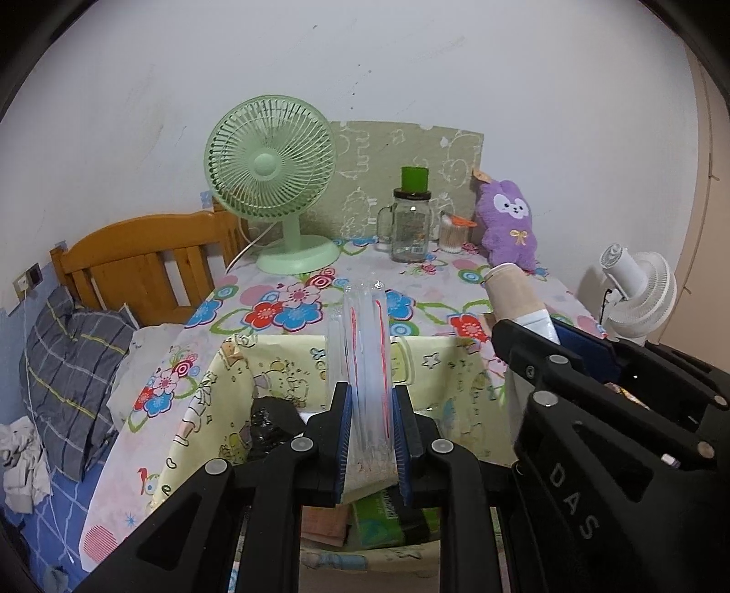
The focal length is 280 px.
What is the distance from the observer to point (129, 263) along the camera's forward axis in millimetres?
616

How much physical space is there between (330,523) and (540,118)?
0.843m

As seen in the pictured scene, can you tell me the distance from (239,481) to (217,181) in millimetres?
454

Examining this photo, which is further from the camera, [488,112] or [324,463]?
[488,112]

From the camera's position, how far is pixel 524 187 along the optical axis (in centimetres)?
57.4

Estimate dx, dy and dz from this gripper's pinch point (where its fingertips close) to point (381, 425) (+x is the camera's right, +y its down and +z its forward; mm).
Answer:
(6, 13, -12)

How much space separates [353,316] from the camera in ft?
0.455

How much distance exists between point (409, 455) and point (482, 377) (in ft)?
0.399

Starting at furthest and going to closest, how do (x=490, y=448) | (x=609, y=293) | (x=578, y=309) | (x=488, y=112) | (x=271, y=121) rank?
(x=609, y=293) > (x=488, y=112) > (x=578, y=309) > (x=271, y=121) > (x=490, y=448)

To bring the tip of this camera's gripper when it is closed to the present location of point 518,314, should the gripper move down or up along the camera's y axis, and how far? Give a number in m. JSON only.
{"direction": "up", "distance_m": 0.037}

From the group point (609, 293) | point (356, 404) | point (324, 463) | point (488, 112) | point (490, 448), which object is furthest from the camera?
point (609, 293)

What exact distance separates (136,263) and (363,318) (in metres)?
0.860

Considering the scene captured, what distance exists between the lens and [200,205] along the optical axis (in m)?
0.576

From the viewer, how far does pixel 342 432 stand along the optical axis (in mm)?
86

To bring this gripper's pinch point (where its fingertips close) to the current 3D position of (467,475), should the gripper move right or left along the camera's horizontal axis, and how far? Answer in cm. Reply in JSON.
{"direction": "right", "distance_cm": 2.6}

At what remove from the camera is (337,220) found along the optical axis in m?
0.635

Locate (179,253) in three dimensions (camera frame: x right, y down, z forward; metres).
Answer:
(-0.511, -0.176, 0.624)

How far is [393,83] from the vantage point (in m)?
0.445

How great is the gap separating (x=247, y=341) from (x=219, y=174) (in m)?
0.325

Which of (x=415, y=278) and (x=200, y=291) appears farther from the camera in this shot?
(x=200, y=291)

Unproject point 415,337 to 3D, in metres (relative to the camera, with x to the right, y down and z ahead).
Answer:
(0.036, 0.014, 0.206)

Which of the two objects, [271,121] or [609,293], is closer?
[271,121]

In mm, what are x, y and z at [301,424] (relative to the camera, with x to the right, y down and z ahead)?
(-54, 86, 212)

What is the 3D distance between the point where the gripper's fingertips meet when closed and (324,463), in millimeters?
61

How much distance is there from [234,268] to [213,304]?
5.31 inches

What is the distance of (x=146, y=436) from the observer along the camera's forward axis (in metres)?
0.213

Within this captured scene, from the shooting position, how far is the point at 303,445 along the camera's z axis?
7.4 centimetres
